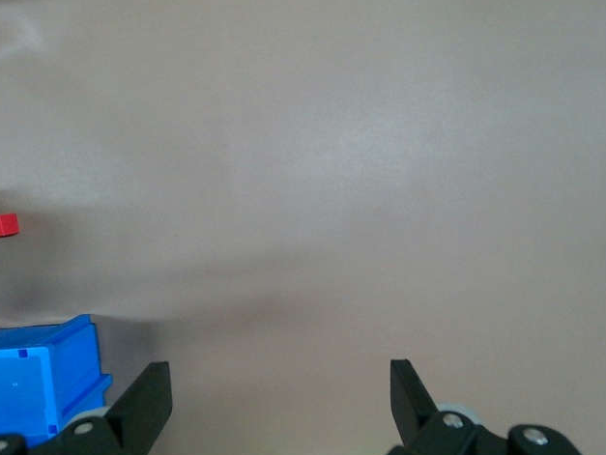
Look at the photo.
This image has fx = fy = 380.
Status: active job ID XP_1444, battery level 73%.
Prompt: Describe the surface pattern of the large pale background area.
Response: Plain and smooth, no pattern

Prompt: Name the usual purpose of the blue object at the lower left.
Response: Holding or storing items

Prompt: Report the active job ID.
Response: XP_1444

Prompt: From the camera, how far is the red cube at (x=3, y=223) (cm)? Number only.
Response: 63.8

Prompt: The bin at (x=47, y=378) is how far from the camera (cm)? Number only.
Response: 52.7

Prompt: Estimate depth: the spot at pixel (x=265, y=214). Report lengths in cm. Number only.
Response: 65.2

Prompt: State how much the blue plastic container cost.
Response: I can't tell its price from a photo.

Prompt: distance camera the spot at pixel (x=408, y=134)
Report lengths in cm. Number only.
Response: 63.1

